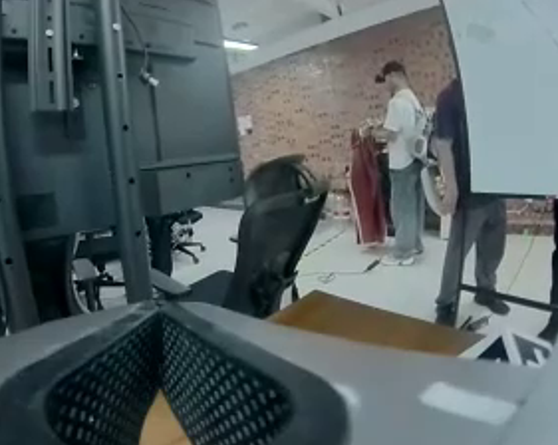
Say the depth of point (332, 281). Reply in plain English.
Answer: The picture puts point (332, 281) at a depth of 2.44 metres.
Is point (318, 116) in front of point (52, 148), as seen from the camera?
Answer: No
Does point (267, 124) appear deeper in the image than point (227, 128)?
Answer: Yes
I'd like the distance from the camera to point (330, 287). Reply in plain English.
Answer: The distance between the camera and point (330, 287) comes out to 2.36 metres.
distance camera point (340, 279)
Reply in plain English.
Answer: Relative to the camera, point (340, 279) sits at a depth of 2.47 metres.
distance from point (52, 148) to point (332, 281)? Reply in plain English.
Answer: The distance of point (52, 148) from point (332, 281) is about 2.27 metres.
